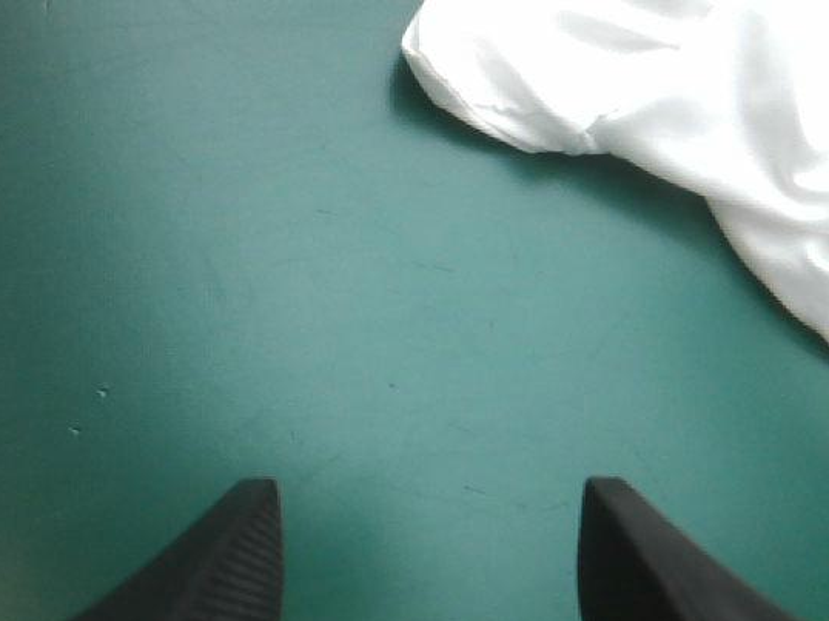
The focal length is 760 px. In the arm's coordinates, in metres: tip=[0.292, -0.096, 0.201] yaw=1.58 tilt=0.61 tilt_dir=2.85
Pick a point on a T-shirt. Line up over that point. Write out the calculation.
T-shirt: at (745, 137)
Spot straight below the gripper: (360, 516)
Offset right in the picture ≈ 0.133 m
Offset up in the picture ≈ 0.124 m
Picture right, in the arm's axes = (cos(yaw), sin(yaw)) = (cos(1.58), sin(1.58)) = (-0.009, 1.000)
Picture up, in the arm's axes = (-sin(yaw), cos(yaw)) = (-1.000, -0.009)
Move = offset right × picture right + offset up × picture up = 0.133 × (-0.009, 1.000) + 0.124 × (-1.000, -0.009) = (-0.125, 0.132) m
Target = tip + move = (0.292, -0.096) + (-0.125, 0.132) = (0.167, 0.036) m
Length of the move = √((-0.125)² + 0.132²) = 0.182 m
Lined up before the move (within 0.02 m)? 0.182 ≥ 0.02, so no
